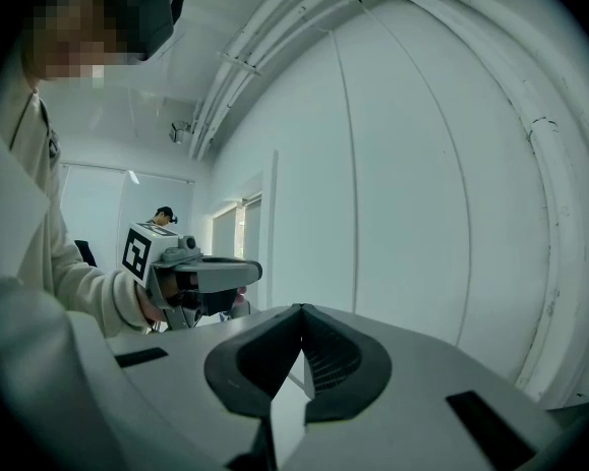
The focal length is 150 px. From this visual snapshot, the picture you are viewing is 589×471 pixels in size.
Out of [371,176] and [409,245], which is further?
[371,176]

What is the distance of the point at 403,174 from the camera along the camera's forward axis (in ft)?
1.150

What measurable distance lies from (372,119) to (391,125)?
7.7cm

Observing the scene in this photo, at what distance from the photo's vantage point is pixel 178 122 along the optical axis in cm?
179.9

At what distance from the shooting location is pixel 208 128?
1.658 meters

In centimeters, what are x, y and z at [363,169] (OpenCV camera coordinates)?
(22.3, -21.3, 44.2)

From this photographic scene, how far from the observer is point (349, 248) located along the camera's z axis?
47.2 cm

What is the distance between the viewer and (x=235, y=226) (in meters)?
1.610

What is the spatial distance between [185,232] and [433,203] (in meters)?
2.953

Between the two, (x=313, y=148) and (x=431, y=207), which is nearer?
(x=431, y=207)

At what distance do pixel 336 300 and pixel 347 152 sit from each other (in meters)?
0.524

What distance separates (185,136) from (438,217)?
3187 millimetres

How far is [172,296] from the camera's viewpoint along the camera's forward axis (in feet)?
0.543

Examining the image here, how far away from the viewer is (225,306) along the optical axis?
0.706ft

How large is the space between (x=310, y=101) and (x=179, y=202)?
8.453 feet

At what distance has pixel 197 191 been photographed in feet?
7.754

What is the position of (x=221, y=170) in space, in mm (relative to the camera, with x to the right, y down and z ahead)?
(-981, -855, 1838)

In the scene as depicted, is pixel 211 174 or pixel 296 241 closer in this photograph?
pixel 296 241

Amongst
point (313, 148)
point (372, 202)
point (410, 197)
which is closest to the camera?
point (410, 197)

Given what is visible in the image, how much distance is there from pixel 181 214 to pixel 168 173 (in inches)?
29.55

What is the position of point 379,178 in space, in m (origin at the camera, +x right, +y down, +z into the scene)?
(0.255, -0.169, 0.402)

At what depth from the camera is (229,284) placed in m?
0.177

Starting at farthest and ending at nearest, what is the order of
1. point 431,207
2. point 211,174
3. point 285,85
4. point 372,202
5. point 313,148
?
point 211,174 > point 285,85 > point 313,148 > point 372,202 > point 431,207
